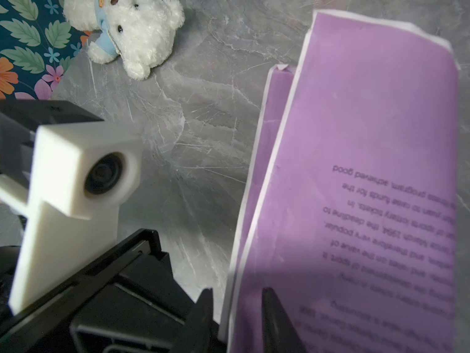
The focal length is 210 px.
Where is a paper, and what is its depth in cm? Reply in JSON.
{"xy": [351, 242], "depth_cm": 9.9}
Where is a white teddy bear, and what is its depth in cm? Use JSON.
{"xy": [138, 25], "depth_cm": 36.2}
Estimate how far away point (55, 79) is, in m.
0.560
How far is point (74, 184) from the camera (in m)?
0.073
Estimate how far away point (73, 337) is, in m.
0.088
